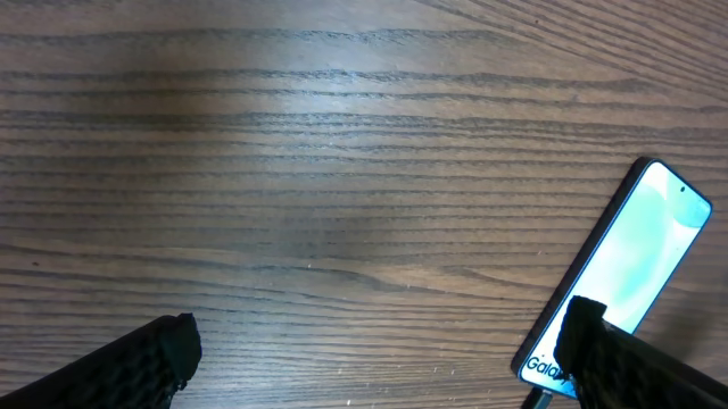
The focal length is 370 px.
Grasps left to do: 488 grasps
Question: Of the two, the surface at (538, 49) and the phone at (636, 264), which is closest to the camera?
Answer: the surface at (538, 49)

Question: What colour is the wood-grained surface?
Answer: Dark brown

Question: Give me the depth of the surface at (118, 263). Measure in cm.
Answer: approximately 15.2cm

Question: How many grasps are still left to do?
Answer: There are 488 grasps left to do.

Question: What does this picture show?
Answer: A smartphone with its screen lit lies on a dark wooden surface, with two black gripper fingers reaching in from the bottom corners.

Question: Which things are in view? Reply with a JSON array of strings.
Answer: ["smartphone", "wooden surface", "gripper fingers"]

